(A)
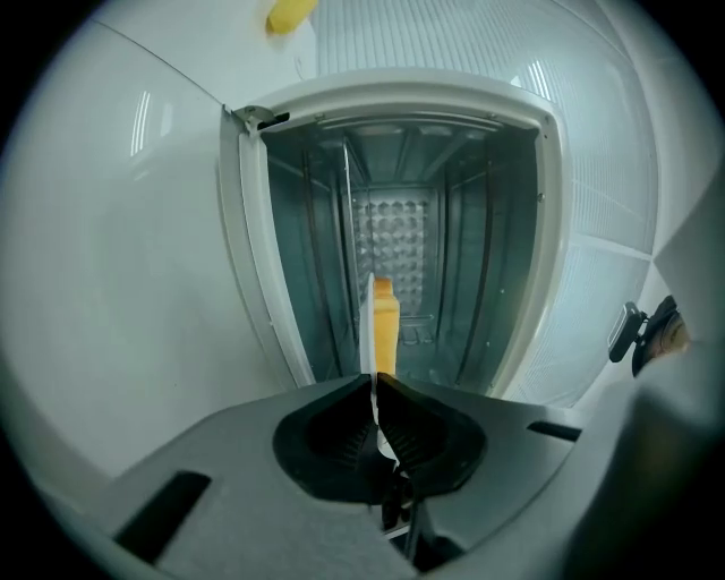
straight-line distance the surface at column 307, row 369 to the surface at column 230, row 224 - 146 mm
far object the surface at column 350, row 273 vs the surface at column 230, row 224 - The surface at column 350, row 273
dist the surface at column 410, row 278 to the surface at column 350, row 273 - 130 mm
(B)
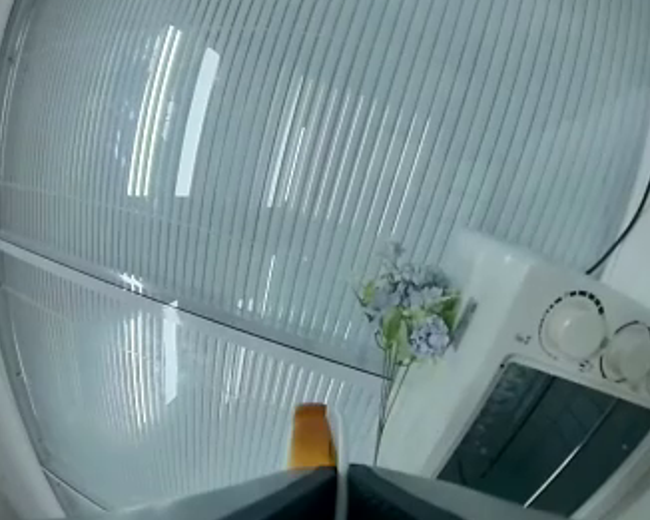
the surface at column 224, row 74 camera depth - 500 mm
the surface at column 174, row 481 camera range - 710 mm
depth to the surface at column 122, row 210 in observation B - 587 mm
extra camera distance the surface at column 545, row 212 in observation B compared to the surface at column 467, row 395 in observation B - 223 mm
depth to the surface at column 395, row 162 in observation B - 467 mm
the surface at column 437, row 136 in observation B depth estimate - 449 mm
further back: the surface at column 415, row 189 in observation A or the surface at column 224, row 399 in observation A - The surface at column 415, row 189 in observation A
